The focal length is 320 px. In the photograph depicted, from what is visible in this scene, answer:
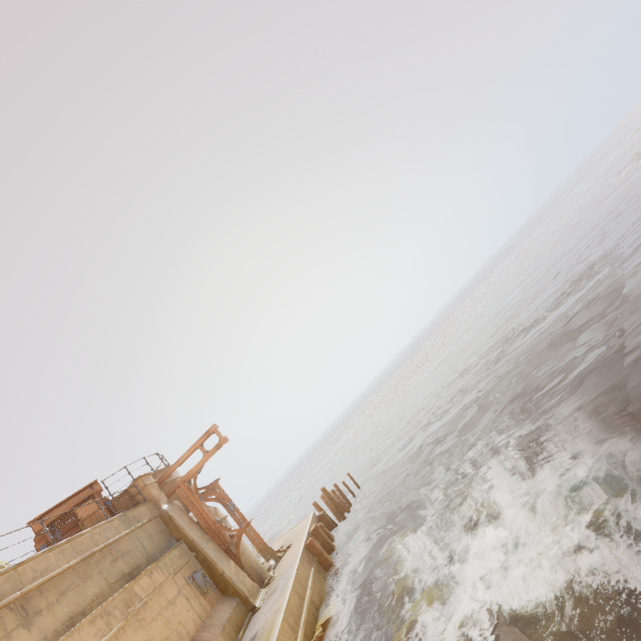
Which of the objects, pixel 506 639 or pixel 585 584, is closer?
pixel 585 584

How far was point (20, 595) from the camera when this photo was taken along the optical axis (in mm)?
7457

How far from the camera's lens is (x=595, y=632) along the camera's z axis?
179 inches

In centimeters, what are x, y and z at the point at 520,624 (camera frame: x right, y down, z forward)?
(345, 525, 554)

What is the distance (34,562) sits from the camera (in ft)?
27.3

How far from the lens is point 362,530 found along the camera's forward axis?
17656 mm

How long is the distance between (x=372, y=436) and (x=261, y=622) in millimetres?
34568

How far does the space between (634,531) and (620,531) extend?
0.18 m

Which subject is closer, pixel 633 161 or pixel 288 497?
pixel 633 161

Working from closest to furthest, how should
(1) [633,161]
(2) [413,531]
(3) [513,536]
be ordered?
(3) [513,536] → (2) [413,531] → (1) [633,161]

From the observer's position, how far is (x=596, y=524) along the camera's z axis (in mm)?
5785

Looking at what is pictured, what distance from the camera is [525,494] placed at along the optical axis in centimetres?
838

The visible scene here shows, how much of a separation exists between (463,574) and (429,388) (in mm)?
29473

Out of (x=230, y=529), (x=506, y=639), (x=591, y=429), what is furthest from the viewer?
(x=230, y=529)

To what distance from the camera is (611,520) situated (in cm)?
563

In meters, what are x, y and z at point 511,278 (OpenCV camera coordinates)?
(32.15, -7.00, 54.00)

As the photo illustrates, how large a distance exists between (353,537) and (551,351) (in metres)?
14.4

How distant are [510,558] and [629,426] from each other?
14.3 feet

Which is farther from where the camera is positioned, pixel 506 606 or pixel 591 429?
pixel 591 429

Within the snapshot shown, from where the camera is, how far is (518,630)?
18.1 feet

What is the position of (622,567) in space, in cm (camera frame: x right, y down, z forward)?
(474, 388, 504)

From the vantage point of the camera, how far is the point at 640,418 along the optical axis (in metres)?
7.70

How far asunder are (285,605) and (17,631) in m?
6.48
